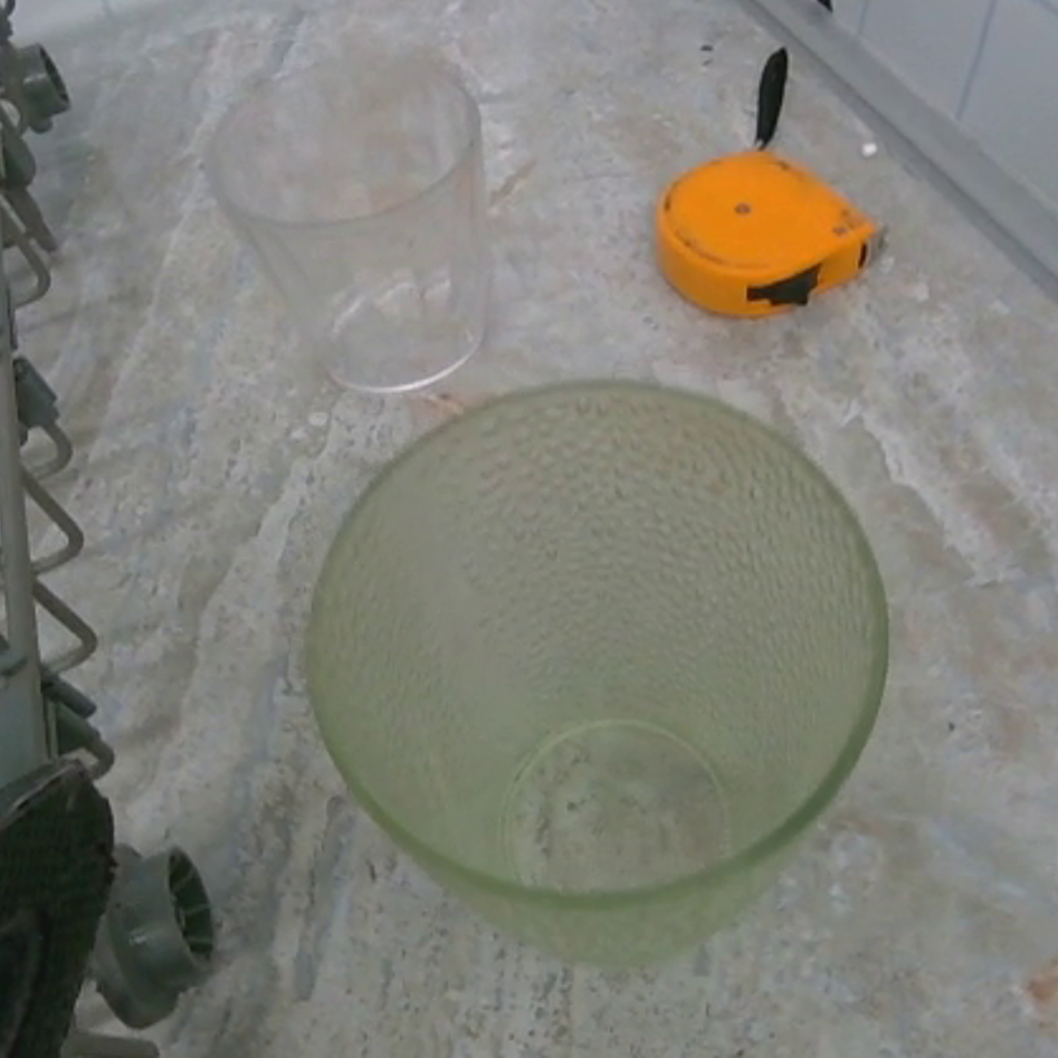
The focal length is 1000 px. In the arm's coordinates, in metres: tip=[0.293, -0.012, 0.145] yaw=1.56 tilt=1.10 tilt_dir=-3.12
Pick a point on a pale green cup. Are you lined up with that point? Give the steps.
Pale green cup: pixel (593, 603)
Going straight down, the gripper lands at: (601, 880)
Error right in the image ≈ -0.004 m
Error up in the image ≈ 0.066 m
Image right, in the arm's axes = (cos(yaw), sin(yaw)) = (cos(1.56), sin(1.56)) = (0.011, 1.000)
Image up, in the arm's axes = (-sin(yaw), cos(yaw)) = (-1.000, 0.011)
Move = error right × image right + error up × image up = -0.004 × (0.011, 1.000) + 0.066 × (-1.000, 0.011) = (-0.066, -0.003) m
New position = tip + move = (0.293, -0.012) + (-0.066, -0.003) = (0.227, -0.015) m
Length of the move = √((-0.066)² + (-0.003)²) = 0.066 m
Lined up (within 0.02 m)? 0.066 ≥ 0.02, so no
